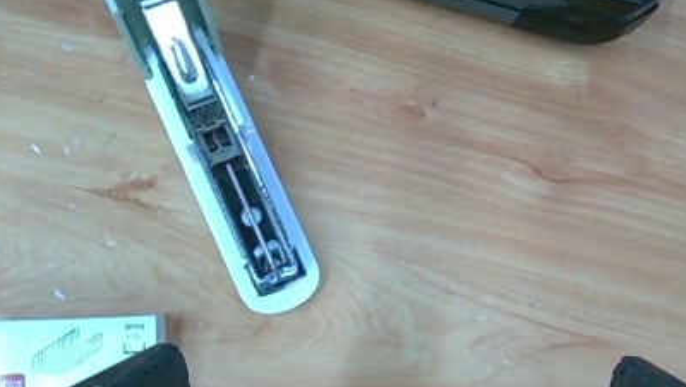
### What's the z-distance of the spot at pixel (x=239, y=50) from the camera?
~0.297 m

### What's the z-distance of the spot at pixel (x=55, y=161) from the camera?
~0.283 m

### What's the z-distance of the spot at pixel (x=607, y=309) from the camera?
~0.277 m

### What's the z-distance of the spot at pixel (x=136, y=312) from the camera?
~0.270 m

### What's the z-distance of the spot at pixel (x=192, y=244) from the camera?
~0.277 m

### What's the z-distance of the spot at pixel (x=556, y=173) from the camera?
~0.290 m

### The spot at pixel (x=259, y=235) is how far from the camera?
~0.257 m

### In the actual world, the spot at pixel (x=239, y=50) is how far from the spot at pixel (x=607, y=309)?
~0.175 m

